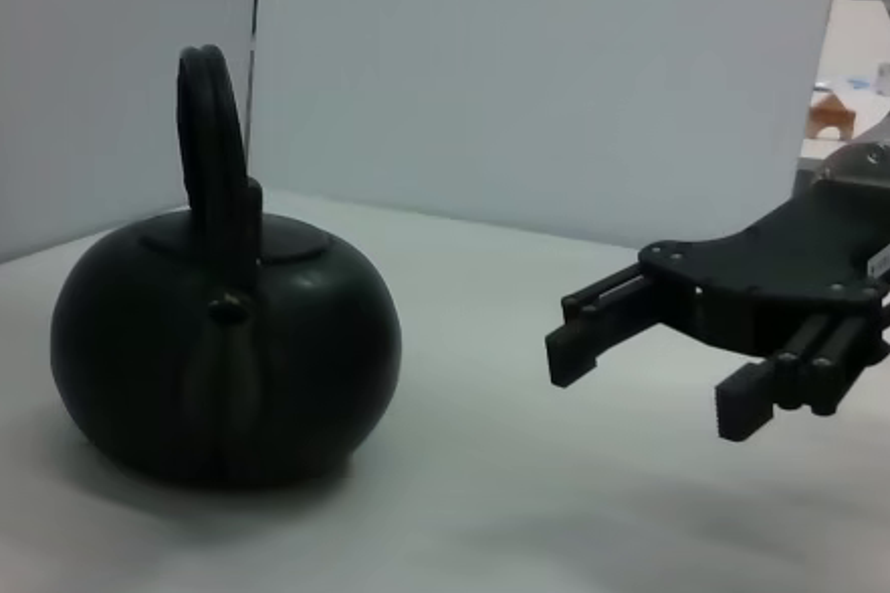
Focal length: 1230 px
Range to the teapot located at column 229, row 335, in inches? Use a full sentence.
The teapot located at column 229, row 335 lies at roughly 16.0 inches from the camera.
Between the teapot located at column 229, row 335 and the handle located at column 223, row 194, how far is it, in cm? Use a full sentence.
The distance from the handle located at column 223, row 194 to the teapot located at column 229, row 335 is 4.7 centimetres.
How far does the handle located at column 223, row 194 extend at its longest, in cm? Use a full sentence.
Measured along its longest side, the handle located at column 223, row 194 is about 8.4 centimetres.
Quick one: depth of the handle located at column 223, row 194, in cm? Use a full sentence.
In this image, the depth of the handle located at column 223, row 194 is roughly 40.6 centimetres.
